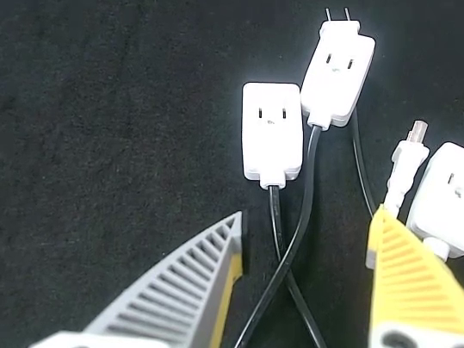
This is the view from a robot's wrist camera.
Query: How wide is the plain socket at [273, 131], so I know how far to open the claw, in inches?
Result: roughly 1.2 in
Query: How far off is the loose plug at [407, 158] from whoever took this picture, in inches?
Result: roughly 7.5 in
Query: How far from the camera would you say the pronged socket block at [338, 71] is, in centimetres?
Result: roughly 20.6 cm
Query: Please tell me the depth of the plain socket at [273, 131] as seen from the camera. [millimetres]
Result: roughly 190 mm
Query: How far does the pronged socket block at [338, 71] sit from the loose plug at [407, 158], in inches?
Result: roughly 2.2 in
